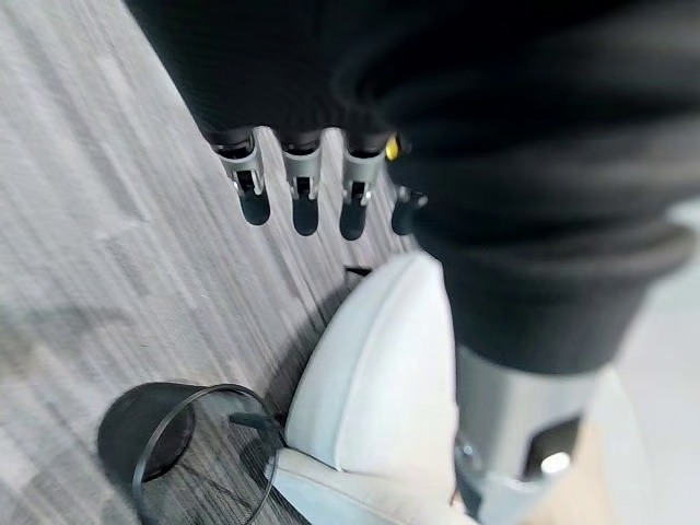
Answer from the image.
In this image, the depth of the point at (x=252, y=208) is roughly 181 millimeters.
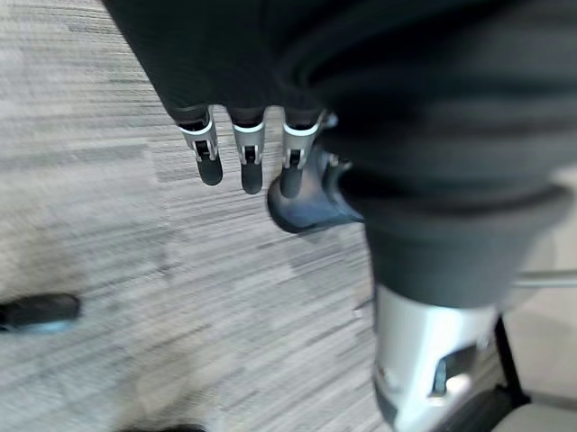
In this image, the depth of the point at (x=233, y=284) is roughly 627 millimeters.
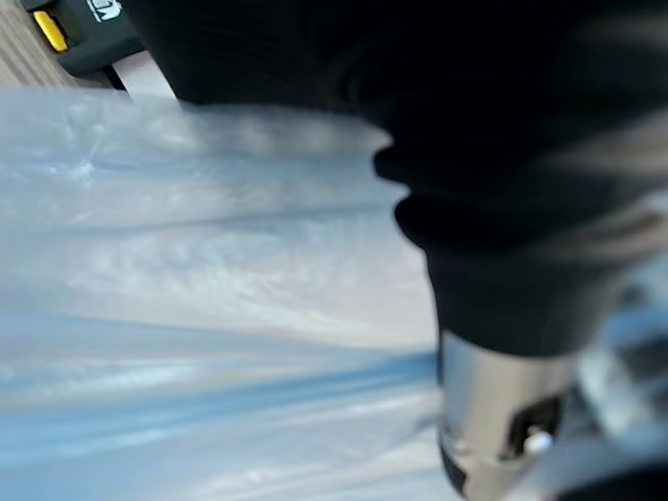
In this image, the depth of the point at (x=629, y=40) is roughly 160 millimeters.
